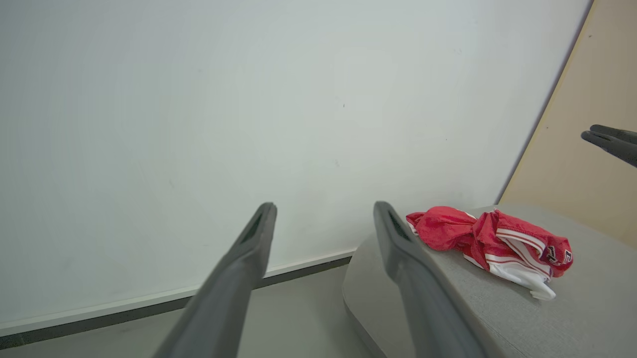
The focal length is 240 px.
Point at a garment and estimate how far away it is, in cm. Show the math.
Pixel: (507, 245)
Opposite edges: (477, 265), (502, 213)
Apparent span = √((502 - 477)² + (265 - 213)²) = 58 px
True span ≈ 11.6 cm
Depth = focal length · true span / apparent span = 240 · 11.6 / 58 = 48.0 cm
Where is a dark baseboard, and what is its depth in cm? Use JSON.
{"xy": [113, 319], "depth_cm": 57.1}
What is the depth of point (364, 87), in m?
0.679
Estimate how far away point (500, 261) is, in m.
0.466
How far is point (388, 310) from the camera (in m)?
0.541
